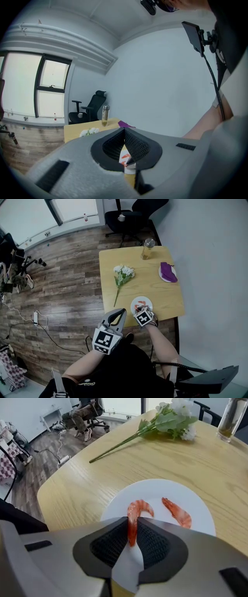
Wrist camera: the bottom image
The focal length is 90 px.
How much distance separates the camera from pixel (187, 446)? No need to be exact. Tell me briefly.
Its depth is about 163 millimeters.
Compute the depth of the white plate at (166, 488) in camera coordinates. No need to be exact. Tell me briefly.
125 millimeters from the camera.
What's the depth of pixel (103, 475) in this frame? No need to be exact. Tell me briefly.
About 169 millimeters.
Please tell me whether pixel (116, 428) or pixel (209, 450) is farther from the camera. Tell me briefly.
I think pixel (116, 428).
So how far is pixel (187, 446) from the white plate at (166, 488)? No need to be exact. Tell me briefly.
Straight line: 152 millimeters.
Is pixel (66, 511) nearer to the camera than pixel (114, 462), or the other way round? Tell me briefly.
Pixel (66, 511), it seems.
